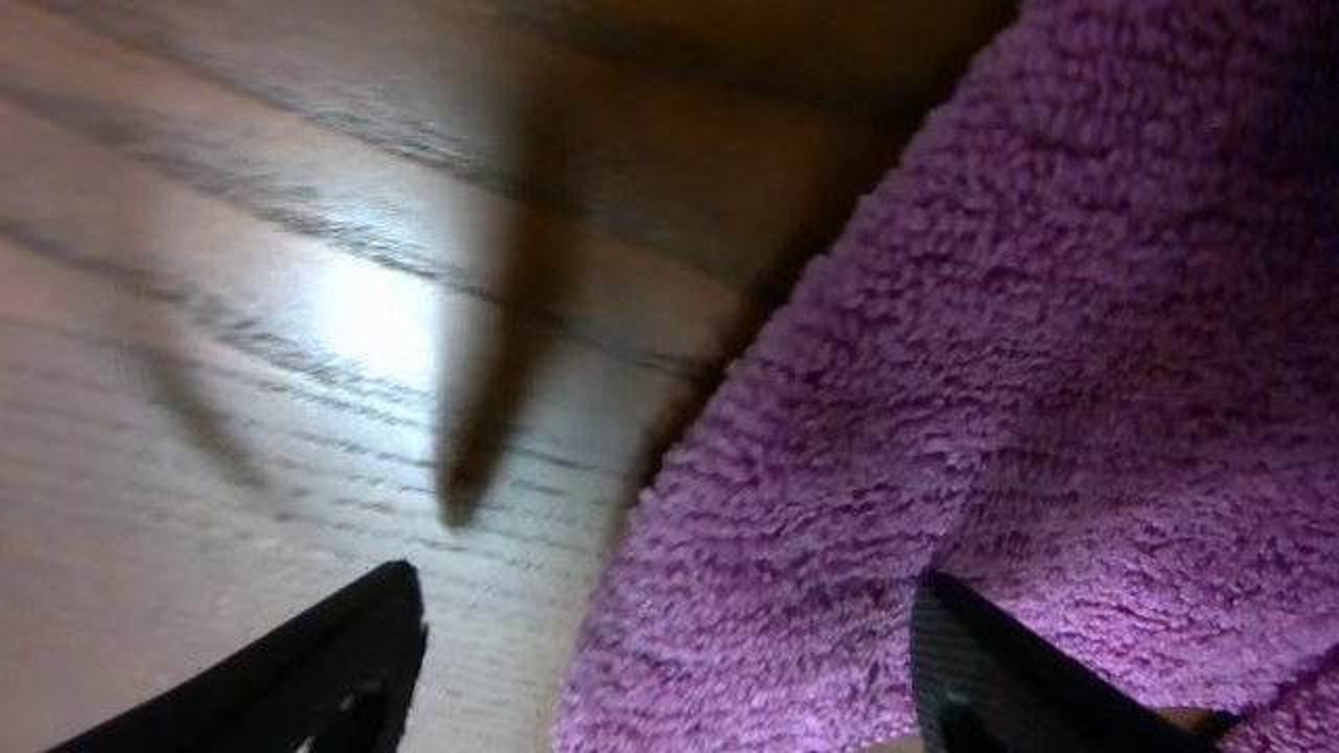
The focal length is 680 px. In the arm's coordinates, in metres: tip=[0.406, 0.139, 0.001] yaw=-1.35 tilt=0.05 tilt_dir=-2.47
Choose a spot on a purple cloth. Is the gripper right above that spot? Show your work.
Purple cloth: at (1026, 406)
Spot straight below the gripper: (661, 595)
Error right in the image ≈ 0.046 m
Error up in the image ≈ 0.032 m
Image right, in the arm's axes = (cos(yaw), sin(yaw)) = (cos(-1.35), sin(-1.35)) = (0.219, -0.976)
Image up, in the arm's axes = (-sin(yaw), cos(yaw)) = (0.976, 0.219)
Move = error right × image right + error up × image up = 0.046 × (0.219, -0.976) + 0.032 × (0.976, 0.219) = (0.041, -0.038) m
Target = tip + move = (0.406, 0.139) + (0.041, -0.038) = (0.447, 0.101) m
Length of the move = √(0.041² + (-0.038)²) = 0.056 m
Lined up (within 0.02 m)? 0.056 ≥ 0.02, so no
